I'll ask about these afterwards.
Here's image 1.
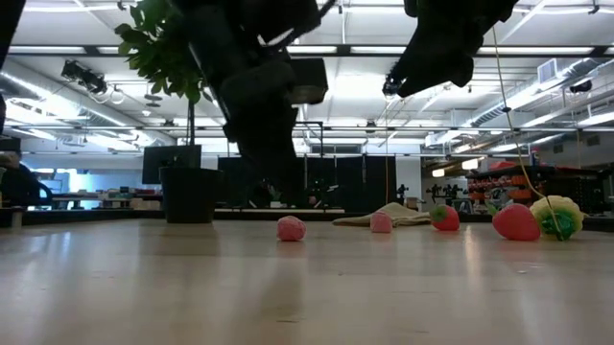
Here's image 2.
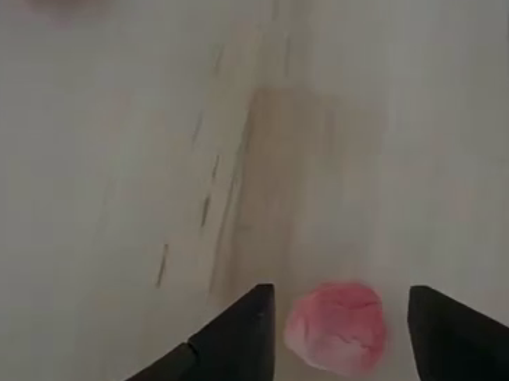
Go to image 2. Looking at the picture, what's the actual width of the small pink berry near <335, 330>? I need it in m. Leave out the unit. 0.032
